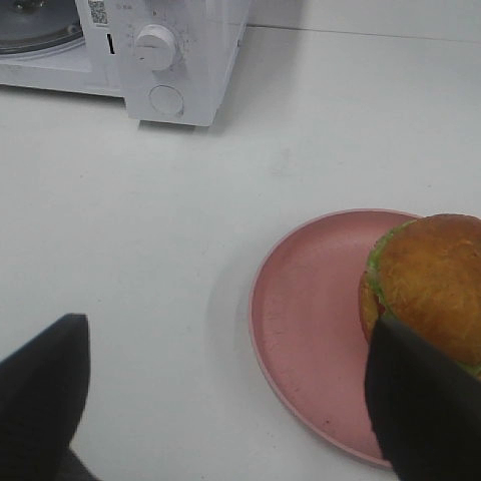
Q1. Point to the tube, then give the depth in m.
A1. not in view

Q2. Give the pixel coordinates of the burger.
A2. (452, 292)

